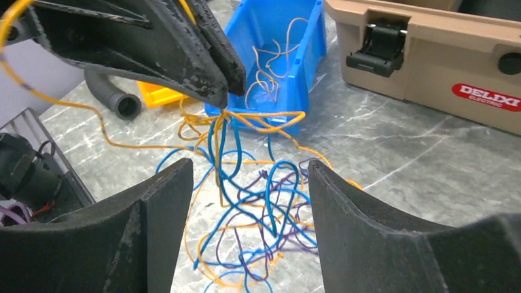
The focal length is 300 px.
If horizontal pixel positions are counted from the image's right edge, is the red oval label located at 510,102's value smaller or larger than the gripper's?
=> smaller
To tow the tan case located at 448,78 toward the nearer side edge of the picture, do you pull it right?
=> yes
